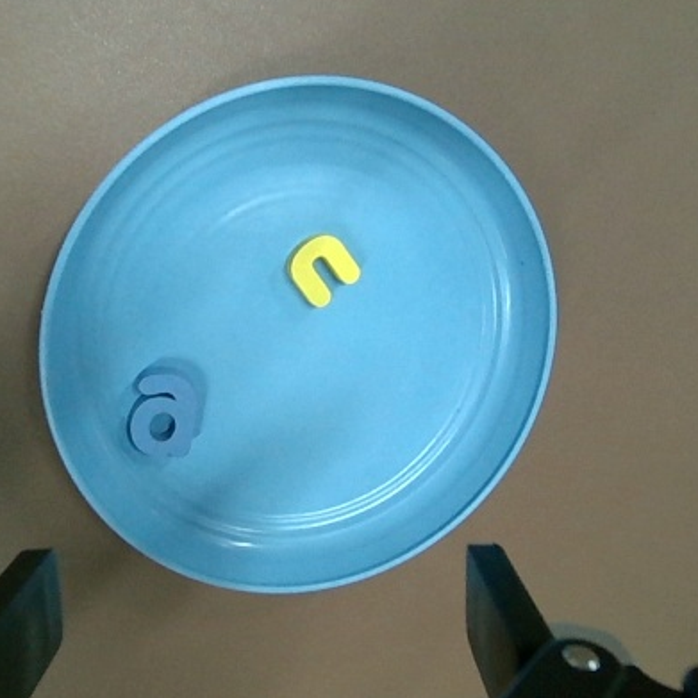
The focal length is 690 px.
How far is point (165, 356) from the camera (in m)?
0.259
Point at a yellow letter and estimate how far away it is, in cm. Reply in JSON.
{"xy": [306, 265], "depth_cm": 25.8}
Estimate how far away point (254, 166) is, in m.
0.251
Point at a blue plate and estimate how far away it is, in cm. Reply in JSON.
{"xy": [416, 411], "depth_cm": 29.1}
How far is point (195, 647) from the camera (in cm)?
29.6
